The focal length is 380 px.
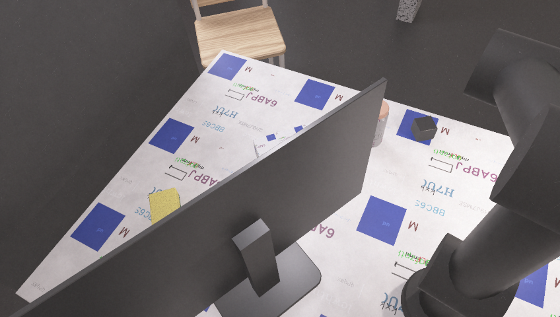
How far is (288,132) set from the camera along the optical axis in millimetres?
970

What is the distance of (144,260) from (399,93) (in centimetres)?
214.0

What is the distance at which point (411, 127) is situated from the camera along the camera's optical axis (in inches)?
40.26

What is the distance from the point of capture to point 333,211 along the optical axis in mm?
812

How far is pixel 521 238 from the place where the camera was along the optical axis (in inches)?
15.89

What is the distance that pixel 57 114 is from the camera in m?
0.95

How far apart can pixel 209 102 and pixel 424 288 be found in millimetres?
779

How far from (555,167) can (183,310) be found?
0.58 m

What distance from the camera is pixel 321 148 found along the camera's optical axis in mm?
579

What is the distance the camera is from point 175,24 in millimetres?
1240

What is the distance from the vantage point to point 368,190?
93.6 cm

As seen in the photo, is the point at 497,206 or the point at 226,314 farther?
the point at 226,314

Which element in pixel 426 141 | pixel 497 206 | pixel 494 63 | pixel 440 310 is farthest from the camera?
pixel 426 141

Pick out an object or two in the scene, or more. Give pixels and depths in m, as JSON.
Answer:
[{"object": "monitor", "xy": [226, 218], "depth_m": 0.537}, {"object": "cube", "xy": [424, 128], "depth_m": 0.976}]

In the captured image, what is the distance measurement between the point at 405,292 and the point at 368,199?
0.23 m

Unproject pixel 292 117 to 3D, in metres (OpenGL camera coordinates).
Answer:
(0.037, 0.117, -1.083)

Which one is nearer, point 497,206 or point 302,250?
point 497,206

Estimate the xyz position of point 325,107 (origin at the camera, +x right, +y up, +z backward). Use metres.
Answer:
(0.132, 0.145, -1.095)
